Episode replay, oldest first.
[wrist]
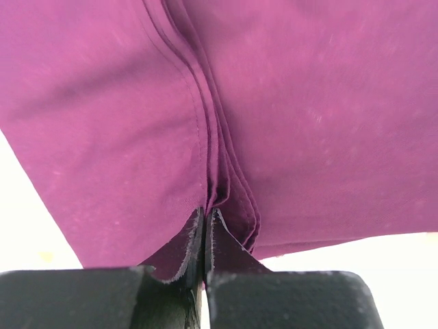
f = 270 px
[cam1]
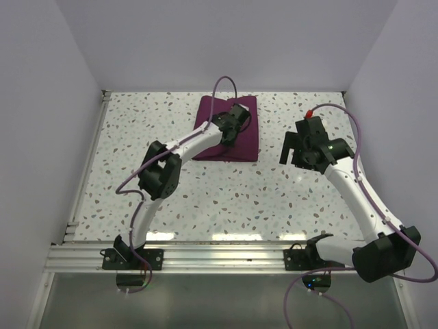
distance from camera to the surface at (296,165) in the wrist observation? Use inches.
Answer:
6.6 inches
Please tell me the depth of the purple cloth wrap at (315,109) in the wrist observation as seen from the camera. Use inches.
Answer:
6.1 inches
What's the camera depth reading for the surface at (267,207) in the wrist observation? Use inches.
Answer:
6.9 inches
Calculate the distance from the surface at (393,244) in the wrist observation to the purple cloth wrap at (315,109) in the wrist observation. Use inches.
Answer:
4.3 inches
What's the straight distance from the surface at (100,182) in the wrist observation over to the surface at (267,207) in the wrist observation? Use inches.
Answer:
4.6 inches
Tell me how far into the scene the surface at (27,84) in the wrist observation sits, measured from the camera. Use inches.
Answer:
6.6 inches
